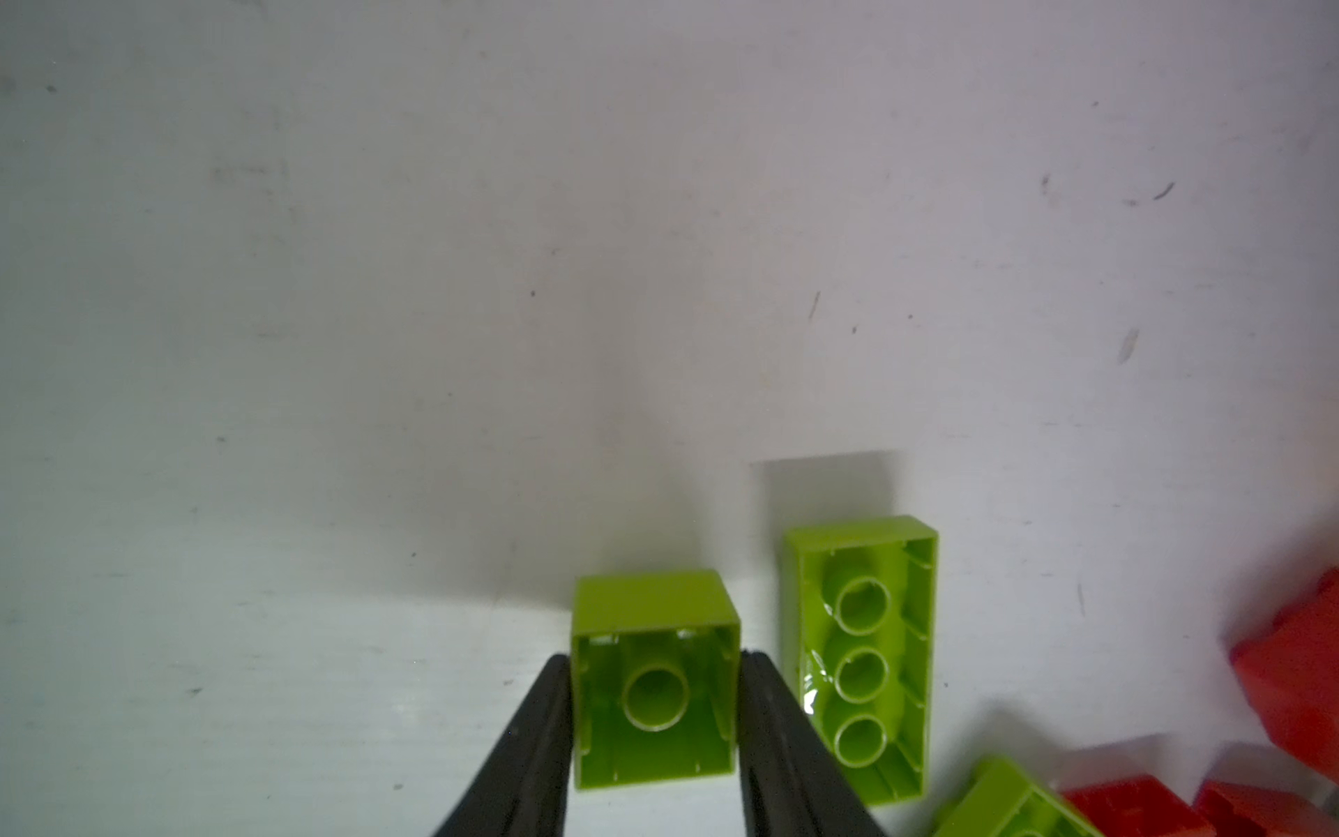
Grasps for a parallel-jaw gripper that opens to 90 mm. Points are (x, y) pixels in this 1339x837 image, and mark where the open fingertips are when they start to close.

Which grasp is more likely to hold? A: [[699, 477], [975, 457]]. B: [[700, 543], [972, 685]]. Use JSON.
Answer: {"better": "B", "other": "misses"}

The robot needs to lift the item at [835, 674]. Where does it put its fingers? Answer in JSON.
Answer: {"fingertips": [[740, 656], [946, 636]]}

